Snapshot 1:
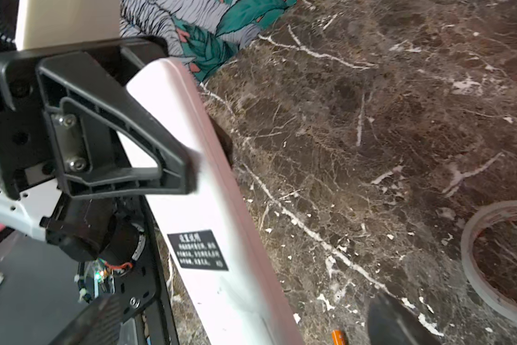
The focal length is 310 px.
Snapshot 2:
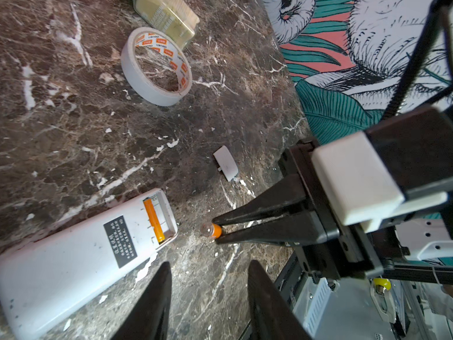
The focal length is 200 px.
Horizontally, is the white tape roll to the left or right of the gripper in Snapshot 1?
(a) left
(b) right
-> (b)
